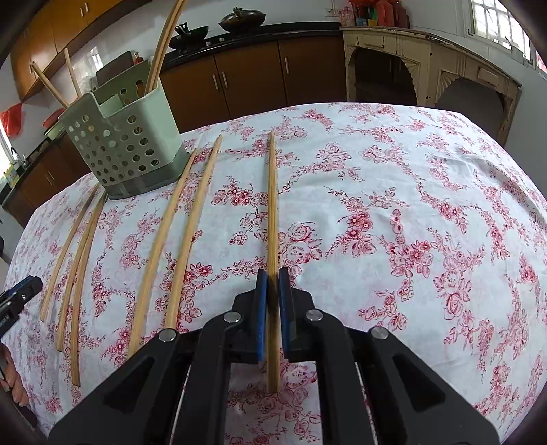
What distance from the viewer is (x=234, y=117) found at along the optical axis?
4.046 ft

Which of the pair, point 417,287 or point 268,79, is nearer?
point 417,287

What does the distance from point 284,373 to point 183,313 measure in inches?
2.91

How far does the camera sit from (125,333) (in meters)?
0.11

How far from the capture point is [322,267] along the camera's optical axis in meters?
0.13

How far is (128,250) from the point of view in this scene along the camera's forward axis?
162 millimetres

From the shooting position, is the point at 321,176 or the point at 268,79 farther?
the point at 268,79

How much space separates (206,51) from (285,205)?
1.24m

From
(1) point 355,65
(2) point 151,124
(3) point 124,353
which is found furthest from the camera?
(1) point 355,65

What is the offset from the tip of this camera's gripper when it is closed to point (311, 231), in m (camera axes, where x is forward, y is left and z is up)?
(0.019, -0.026, 0.030)

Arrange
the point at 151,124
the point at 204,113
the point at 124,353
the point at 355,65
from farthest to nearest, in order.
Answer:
the point at 204,113
the point at 355,65
the point at 151,124
the point at 124,353

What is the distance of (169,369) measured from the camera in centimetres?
4.8

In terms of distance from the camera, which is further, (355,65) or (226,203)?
(355,65)

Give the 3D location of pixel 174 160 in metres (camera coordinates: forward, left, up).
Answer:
(0.209, 0.110, 0.068)

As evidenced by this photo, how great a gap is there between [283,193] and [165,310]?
0.13 m

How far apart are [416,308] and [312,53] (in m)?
1.35

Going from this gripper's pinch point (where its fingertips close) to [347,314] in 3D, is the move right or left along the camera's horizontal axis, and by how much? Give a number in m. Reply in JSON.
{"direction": "right", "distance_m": 0.041}

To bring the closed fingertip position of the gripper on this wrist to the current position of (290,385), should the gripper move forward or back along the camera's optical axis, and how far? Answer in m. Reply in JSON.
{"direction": "back", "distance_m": 0.043}

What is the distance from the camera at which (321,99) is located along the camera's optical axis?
3.918ft

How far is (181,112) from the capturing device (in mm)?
1124

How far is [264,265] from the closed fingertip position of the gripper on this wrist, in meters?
0.01

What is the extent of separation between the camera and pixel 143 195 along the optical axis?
0.21 m

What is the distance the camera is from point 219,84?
3.403 feet

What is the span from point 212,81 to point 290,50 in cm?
49.8

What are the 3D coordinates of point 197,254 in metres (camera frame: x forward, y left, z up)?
(0.149, 0.057, -0.024)

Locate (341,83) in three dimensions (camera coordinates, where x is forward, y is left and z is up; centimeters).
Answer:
(110.3, -43.8, 89.8)

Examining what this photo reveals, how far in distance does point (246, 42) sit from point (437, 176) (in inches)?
48.22
